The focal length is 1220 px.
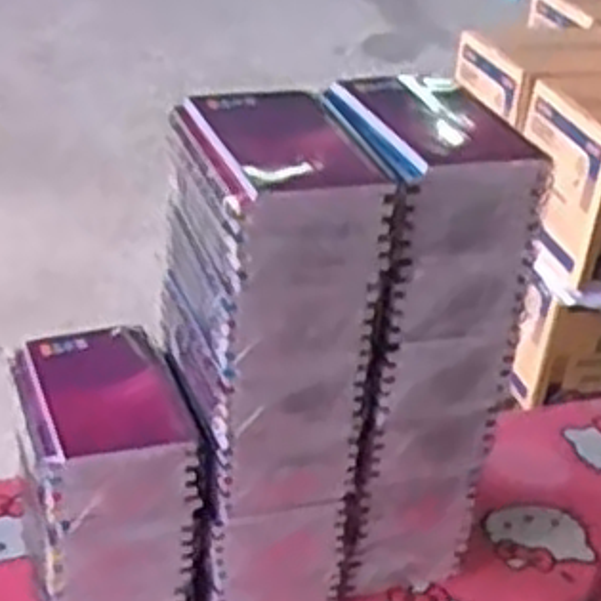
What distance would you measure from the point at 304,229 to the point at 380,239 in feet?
0.16

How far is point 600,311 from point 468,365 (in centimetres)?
176.0

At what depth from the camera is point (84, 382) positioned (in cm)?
77.5

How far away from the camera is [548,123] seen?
2.44 m

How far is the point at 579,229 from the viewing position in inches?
92.78

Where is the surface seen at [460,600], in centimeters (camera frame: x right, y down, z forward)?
(11.6, 21.7, 87.3)

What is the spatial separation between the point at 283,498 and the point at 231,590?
8.1 cm

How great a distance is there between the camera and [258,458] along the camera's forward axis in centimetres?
74.0

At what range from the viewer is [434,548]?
875 millimetres

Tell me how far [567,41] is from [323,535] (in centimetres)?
223.3

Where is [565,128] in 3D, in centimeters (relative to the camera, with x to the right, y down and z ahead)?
(52.5, -33.9, 243.9)

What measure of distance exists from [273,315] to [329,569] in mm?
231

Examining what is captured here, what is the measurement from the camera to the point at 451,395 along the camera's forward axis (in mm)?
778

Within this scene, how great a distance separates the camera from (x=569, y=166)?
94.13 inches

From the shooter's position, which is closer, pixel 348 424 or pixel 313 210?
pixel 313 210

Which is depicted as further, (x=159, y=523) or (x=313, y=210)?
(x=159, y=523)

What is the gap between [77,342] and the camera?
2.672 feet

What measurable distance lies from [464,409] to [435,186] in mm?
170

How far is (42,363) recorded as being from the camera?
788mm

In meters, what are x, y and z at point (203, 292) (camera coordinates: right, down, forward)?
(-0.057, -0.004, 0.706)
